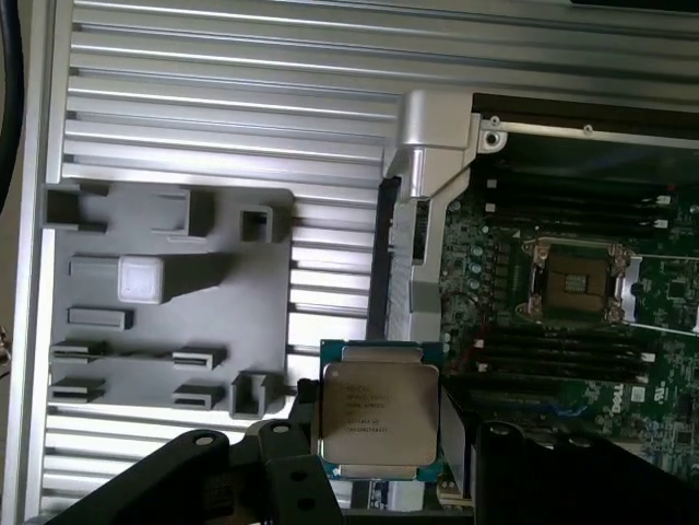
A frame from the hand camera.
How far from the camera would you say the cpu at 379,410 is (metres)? 0.144 metres.
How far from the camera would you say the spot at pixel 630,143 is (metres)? 0.230 metres.
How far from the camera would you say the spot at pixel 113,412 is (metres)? 0.406 metres.
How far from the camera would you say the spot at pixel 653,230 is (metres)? 0.371 metres.
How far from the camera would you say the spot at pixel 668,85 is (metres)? 0.395 metres.
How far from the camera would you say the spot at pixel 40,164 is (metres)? 0.400 metres.
